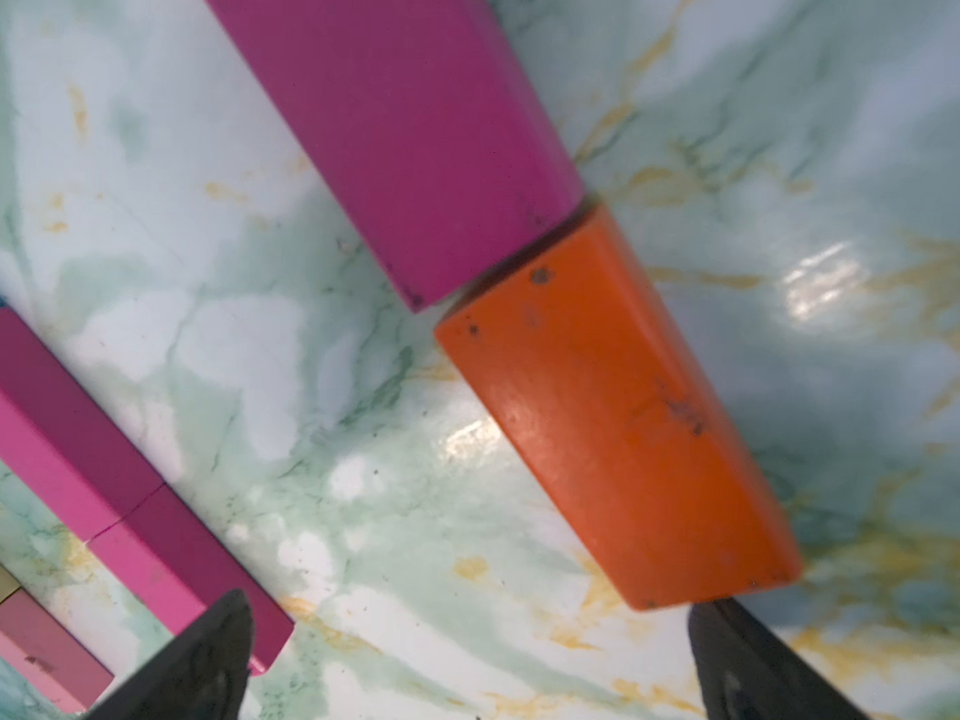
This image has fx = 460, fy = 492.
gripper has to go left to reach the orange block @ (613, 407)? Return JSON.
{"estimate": false}
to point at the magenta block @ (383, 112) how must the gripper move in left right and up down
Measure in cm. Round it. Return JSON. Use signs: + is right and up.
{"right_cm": -1, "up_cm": 9}
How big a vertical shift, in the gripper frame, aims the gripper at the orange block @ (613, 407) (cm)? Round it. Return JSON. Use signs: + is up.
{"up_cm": 5}
